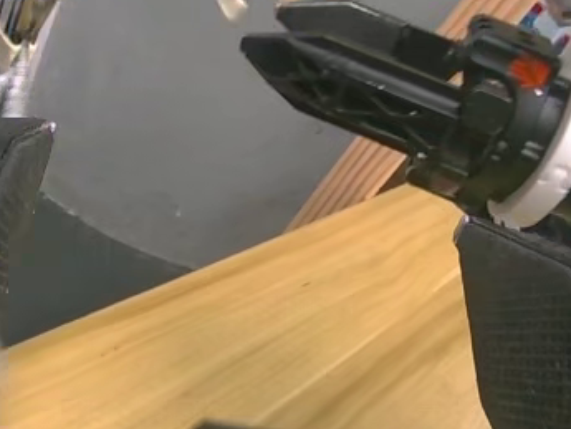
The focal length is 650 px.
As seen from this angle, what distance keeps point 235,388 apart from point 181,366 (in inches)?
1.32

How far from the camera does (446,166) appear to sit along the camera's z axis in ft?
0.722

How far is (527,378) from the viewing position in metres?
0.086

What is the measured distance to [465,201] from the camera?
22.9cm

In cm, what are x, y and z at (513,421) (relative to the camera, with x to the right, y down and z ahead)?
(2.9, 2.6, 8.8)

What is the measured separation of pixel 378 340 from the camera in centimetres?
45.0

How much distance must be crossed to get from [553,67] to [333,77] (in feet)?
0.241

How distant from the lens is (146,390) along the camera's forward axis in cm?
36.3

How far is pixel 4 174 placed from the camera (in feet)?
0.236

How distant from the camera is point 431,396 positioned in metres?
0.432

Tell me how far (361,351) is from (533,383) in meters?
0.360

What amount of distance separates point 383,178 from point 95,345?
0.515 meters

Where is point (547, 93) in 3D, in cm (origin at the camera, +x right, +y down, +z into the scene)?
(8.3, -3.9, 21.3)

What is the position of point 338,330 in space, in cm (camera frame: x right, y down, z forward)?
(3.5, 7.6, 44.2)

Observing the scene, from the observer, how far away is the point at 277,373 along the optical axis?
39.8 centimetres

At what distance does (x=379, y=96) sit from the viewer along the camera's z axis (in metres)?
0.206
